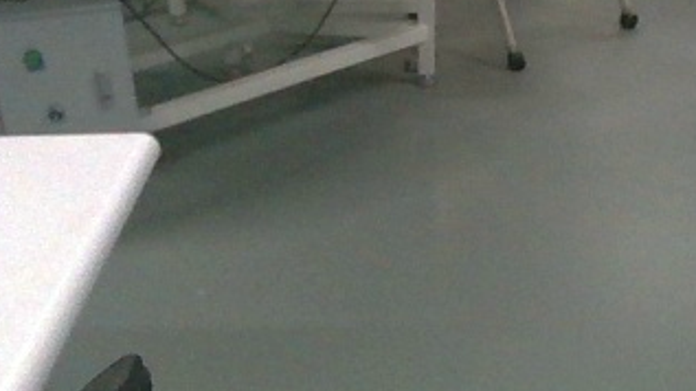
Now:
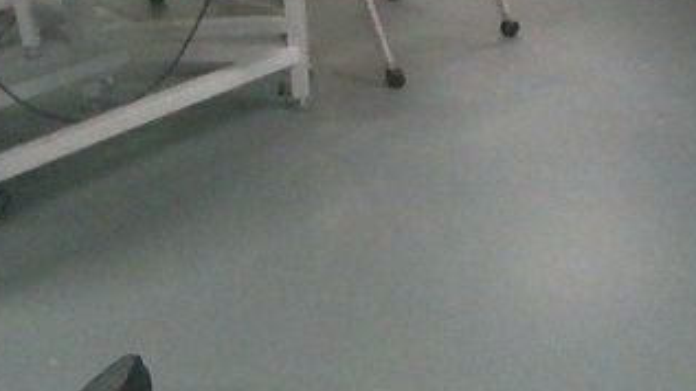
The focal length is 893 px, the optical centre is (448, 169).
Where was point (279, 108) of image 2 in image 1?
[405, 83]
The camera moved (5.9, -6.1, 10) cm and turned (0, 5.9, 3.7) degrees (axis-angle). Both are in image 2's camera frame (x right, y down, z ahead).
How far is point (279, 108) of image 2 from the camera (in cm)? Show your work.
Same point in image 1: (405, 83)
Lens distortion: small
Without the rotation = (405, 83) rotated by (0, -5.9, -3.7) degrees = (307, 88)
Shift in x = 307 - 279 = 28 px
Pixels from centre = 307 - 448 = -141 px
Depth = (focal length * move right - pixels from centre * move ahead) / shift = (893 * 5.9 - (-141) * 10) / 28 = (5268.7 - (-1410)) / 28 = 6678.7 / 28 = 238.5 cm
